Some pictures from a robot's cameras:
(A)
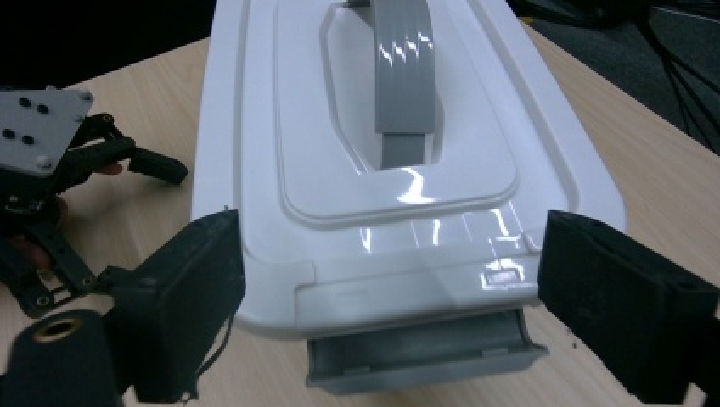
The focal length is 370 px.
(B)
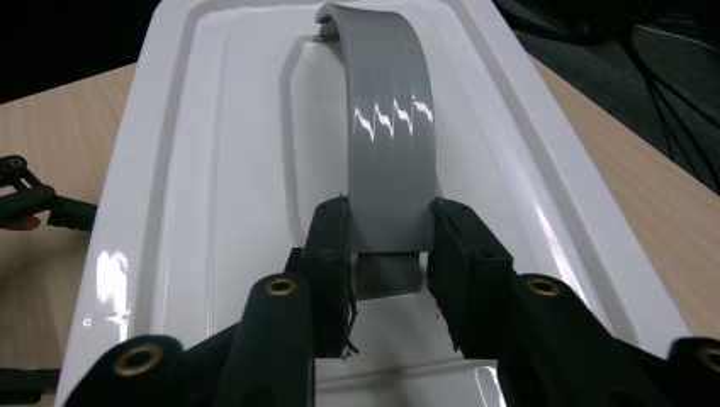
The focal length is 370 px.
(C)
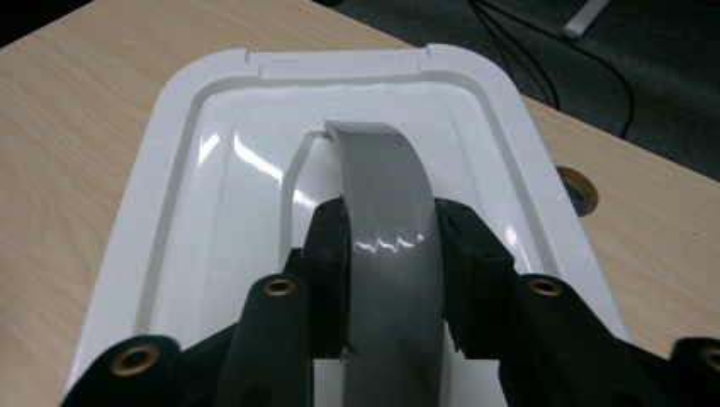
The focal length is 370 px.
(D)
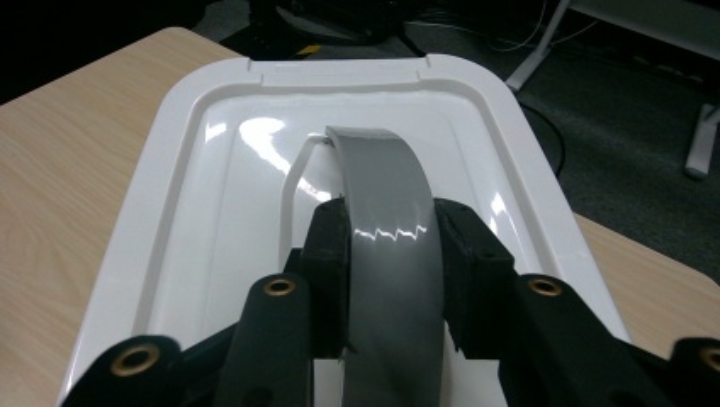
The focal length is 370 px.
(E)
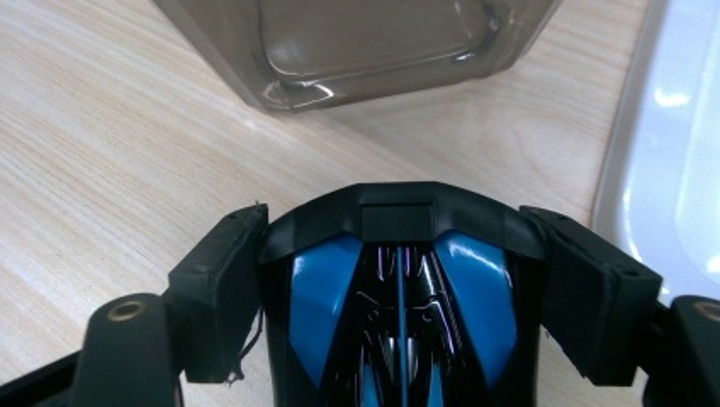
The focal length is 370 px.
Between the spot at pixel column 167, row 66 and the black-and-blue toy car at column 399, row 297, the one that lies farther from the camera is the spot at pixel column 167, row 66.
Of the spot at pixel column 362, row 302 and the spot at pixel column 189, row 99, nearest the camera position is the spot at pixel column 362, row 302.
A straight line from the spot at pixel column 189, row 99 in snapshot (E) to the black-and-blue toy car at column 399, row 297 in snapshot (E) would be 13.6 centimetres long.
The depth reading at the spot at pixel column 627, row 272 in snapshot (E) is 6.4 centimetres.
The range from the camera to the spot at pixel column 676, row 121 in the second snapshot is 117.4 centimetres.
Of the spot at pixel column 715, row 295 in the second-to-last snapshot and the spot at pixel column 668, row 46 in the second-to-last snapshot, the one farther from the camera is the spot at pixel column 668, row 46 in the second-to-last snapshot.
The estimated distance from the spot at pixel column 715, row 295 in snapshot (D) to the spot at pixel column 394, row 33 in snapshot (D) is 163.6 centimetres.
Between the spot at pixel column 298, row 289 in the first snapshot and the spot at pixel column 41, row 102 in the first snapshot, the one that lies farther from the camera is the spot at pixel column 41, row 102 in the first snapshot.
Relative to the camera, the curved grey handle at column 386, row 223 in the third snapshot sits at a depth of 9.4 centimetres.
